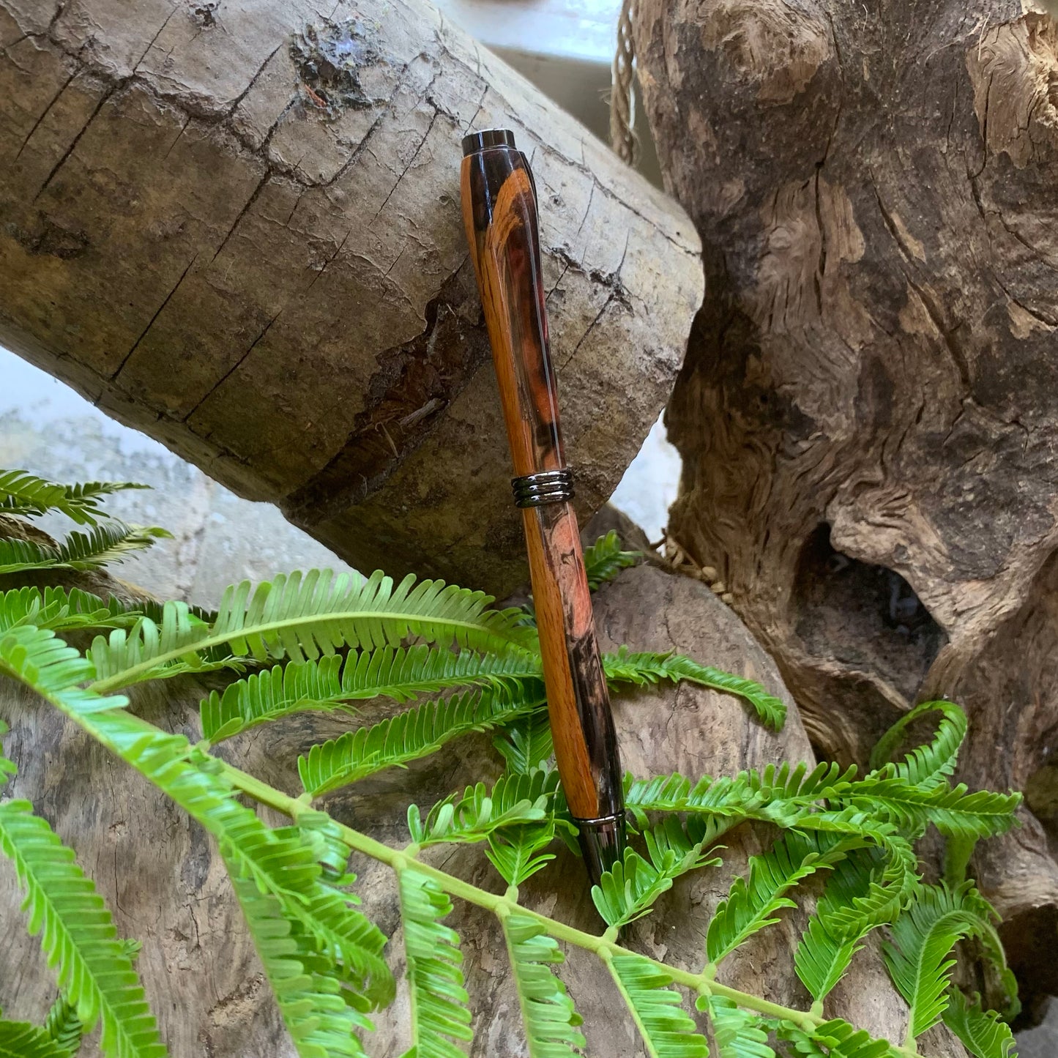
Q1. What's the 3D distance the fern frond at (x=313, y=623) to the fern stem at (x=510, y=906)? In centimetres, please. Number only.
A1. 5.5

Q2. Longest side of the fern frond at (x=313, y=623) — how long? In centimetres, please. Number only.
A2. 7.0

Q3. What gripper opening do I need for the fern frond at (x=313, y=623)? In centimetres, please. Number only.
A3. 1.5

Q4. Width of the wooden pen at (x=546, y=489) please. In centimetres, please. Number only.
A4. 1.0

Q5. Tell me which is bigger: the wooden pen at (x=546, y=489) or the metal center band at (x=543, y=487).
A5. wooden pen

